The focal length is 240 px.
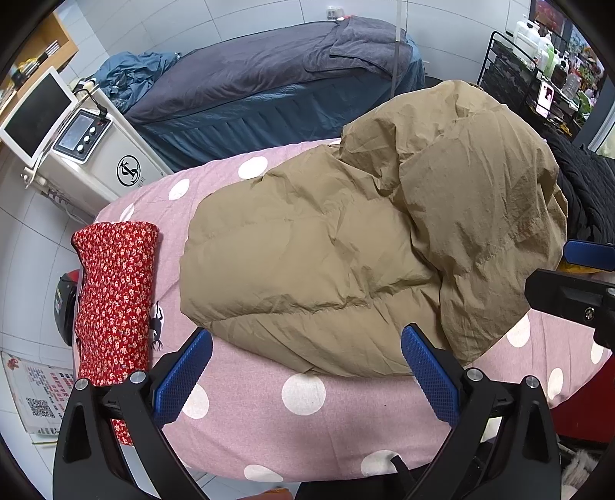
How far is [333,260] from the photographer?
234 mm

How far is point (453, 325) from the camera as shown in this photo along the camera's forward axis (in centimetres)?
17.2

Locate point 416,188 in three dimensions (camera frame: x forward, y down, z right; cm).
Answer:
(17.9, -5.9, 9.2)

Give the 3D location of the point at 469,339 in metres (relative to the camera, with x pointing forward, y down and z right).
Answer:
(0.164, 0.072, 0.143)

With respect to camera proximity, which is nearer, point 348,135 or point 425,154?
point 425,154

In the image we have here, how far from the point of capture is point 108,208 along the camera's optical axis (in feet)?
1.85

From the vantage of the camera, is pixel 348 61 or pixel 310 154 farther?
pixel 348 61

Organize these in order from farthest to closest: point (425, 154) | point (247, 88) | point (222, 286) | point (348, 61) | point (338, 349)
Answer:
1. point (247, 88)
2. point (348, 61)
3. point (222, 286)
4. point (338, 349)
5. point (425, 154)

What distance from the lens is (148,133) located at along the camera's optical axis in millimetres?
1030

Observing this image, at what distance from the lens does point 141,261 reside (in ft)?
1.29

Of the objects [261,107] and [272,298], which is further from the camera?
[261,107]

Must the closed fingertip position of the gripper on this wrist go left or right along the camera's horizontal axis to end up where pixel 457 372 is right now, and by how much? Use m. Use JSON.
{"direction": "right", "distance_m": 0.057}

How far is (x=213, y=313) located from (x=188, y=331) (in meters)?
0.16

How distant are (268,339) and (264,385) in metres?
0.14

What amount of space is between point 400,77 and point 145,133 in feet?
4.54

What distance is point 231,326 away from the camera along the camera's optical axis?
272 mm

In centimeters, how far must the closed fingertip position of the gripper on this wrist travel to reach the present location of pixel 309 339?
11.4

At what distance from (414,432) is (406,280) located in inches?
10.97

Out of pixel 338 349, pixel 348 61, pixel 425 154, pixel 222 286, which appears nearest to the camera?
pixel 425 154

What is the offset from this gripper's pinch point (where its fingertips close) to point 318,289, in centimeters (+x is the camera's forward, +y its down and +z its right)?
(9.8, -0.4, 1.1)

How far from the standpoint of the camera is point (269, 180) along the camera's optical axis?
1.060ft

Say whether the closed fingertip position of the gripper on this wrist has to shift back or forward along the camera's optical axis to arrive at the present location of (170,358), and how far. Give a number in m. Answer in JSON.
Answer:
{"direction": "back", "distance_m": 0.052}

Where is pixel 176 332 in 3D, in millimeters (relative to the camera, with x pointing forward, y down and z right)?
(387, 142, -251)

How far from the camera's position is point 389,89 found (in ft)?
2.23

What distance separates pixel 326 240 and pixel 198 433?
1.356 feet

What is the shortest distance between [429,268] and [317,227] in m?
0.13

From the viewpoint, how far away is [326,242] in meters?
0.24
